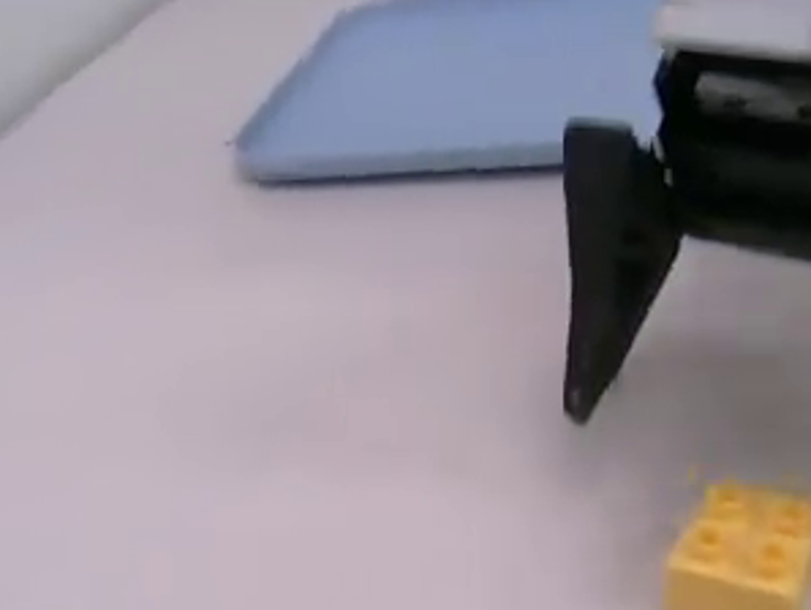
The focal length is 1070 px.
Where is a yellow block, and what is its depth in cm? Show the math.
Position in the image: (744, 556)
Endpoints: (680, 544), (809, 576)
Span in pixels = √((809 − 680)² + (576 − 544)²) = 133 px
Actual span ≈ 3.2 cm
Distance from the camera = focal length × actual span ÷ span in pixels = 1070 × 3.2 ÷ 133 = 25.7 cm
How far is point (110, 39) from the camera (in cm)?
78.4
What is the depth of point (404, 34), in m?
0.682
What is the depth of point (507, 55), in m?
0.628
